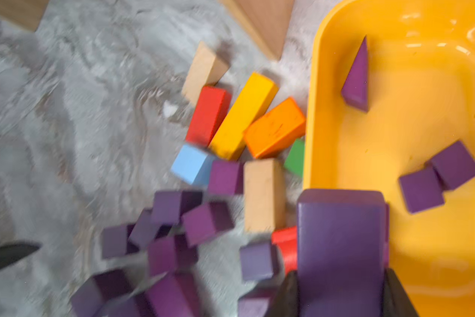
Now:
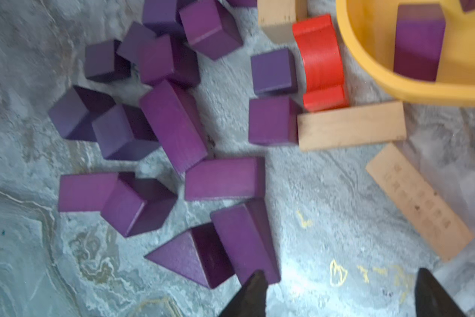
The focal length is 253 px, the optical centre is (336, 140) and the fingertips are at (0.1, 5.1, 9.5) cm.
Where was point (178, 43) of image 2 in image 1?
[180, 237]
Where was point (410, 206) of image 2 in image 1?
out of view
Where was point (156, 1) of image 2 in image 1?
[163, 204]
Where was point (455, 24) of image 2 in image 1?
[401, 223]
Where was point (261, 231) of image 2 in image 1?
out of view
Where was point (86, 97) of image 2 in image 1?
[102, 285]
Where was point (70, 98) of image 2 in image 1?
[88, 286]
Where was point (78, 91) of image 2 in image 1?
[97, 279]
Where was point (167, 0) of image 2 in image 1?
[172, 204]
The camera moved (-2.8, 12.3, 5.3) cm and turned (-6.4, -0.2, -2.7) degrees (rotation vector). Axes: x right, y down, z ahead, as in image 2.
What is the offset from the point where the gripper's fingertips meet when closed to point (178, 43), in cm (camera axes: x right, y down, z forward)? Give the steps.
Match in image 1: (180, 237)
Lens distortion: small, but non-square pixels can throw off triangulation
Depth ≈ 20.0 cm
Right of the camera ≈ -12.5 cm
Down from the camera ≈ -7.1 cm
From the fingertips = (right, down, depth) - fingertips = (-12.5, -7.1, 20.0) - (0.1, 5.1, 9.5) = (-12.6, -12.2, 10.5) cm
If I closed now, would that point be between the fingertips? no
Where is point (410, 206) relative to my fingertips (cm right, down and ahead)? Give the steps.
Match in image 1: out of view, so can't triangulate
Depth ≈ 16.3 cm
Right of the camera ≈ 4.7 cm
Down from the camera ≈ 4.0 cm
From the fingertips = (right, down, depth) - fingertips = (4.7, 4.0, 16.3) - (0.1, 5.1, 9.5) = (4.6, -1.1, 6.8) cm
If I closed now, would that point be between the fingertips? no
